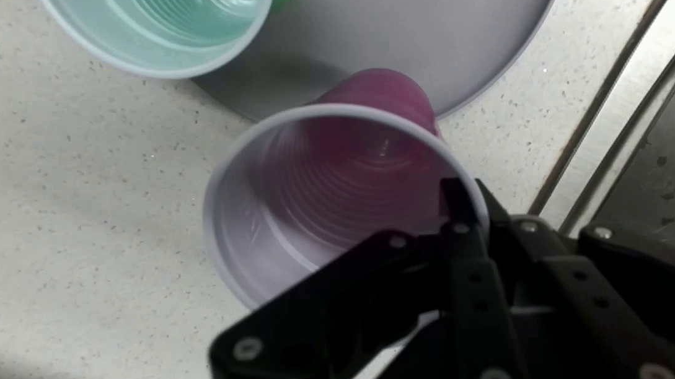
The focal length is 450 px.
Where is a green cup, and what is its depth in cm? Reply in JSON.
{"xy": [169, 4], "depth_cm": 23.1}
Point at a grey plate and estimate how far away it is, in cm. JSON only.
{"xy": [429, 11], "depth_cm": 28.0}
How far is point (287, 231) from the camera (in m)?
0.19
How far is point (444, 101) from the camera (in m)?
0.29
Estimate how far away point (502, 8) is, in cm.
27.7
